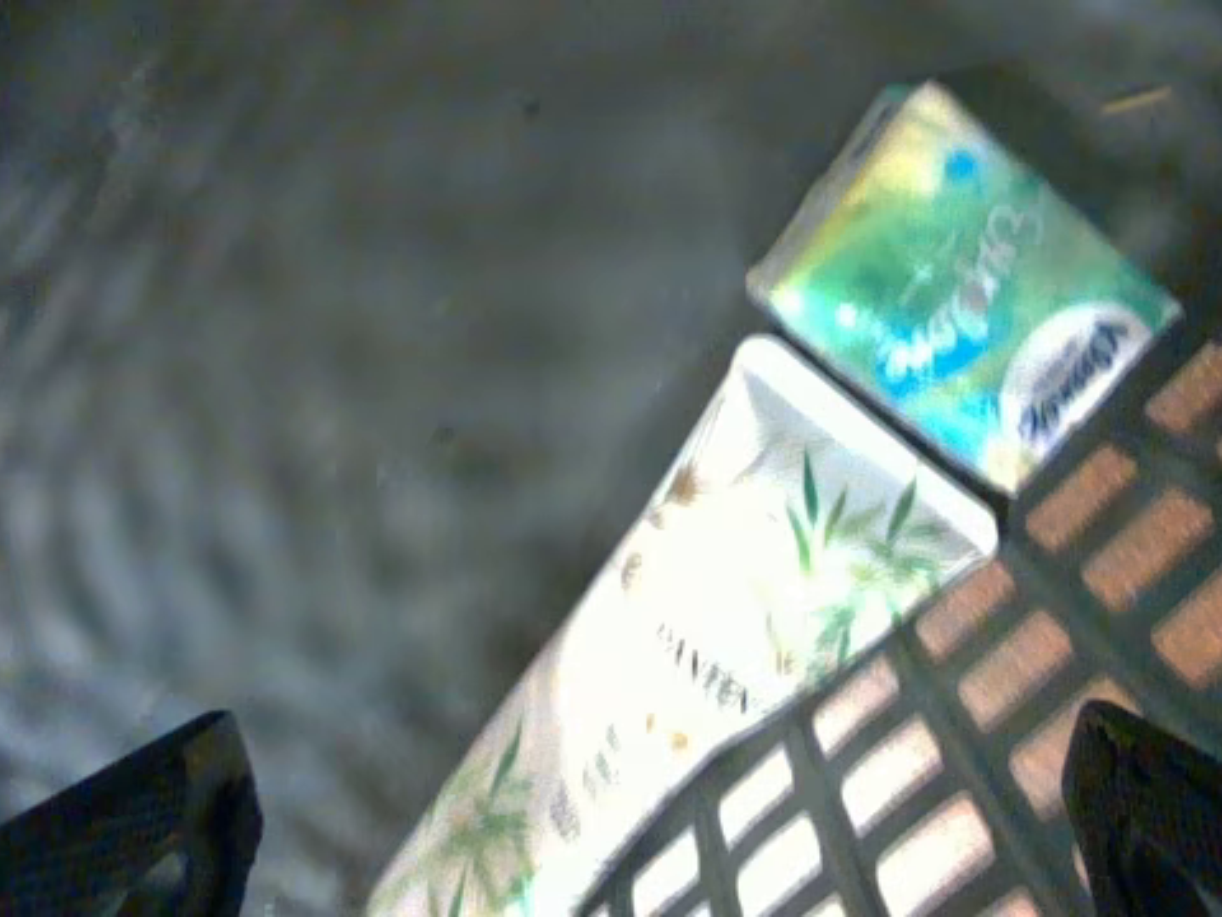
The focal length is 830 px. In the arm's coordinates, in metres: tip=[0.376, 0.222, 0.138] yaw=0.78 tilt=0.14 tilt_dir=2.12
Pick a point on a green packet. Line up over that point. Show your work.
Green packet: pixel (943, 278)
Where the gripper would land: (648, 454)
Offset right in the image ≈ 0.058 m
Offset up in the image ≈ 0.046 m
Image right, in the arm's axes = (cos(yaw), sin(yaw)) = (cos(0.78), sin(0.78)) = (0.711, 0.703)
Image up, in the arm's axes = (-sin(yaw), cos(yaw)) = (-0.703, 0.711)
Move = offset right × image right + offset up × image up = 0.058 × (0.711, 0.703) + 0.046 × (-0.703, 0.711) = (0.009, 0.073) m
New position = tip + move = (0.376, 0.222) + (0.009, 0.073) = (0.385, 0.295) m
Length of the move = √(0.009² + 0.073²) = 0.074 m
Lined up before moving (within 0.02 m)? 0.074 ≥ 0.02, so no
